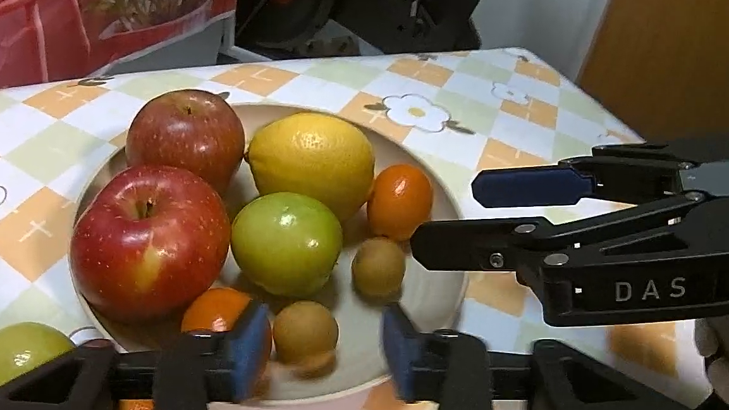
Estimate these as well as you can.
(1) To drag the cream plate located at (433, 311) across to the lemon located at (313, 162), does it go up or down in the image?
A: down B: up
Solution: B
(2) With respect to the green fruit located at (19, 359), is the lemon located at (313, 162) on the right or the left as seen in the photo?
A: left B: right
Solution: B
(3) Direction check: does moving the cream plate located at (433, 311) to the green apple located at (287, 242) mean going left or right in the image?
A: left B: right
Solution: A
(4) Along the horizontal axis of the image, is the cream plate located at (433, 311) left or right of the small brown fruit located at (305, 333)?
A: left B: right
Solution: B
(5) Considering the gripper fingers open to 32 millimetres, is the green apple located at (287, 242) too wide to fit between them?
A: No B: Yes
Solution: B
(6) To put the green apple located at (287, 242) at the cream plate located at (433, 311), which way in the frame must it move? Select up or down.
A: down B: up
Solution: A
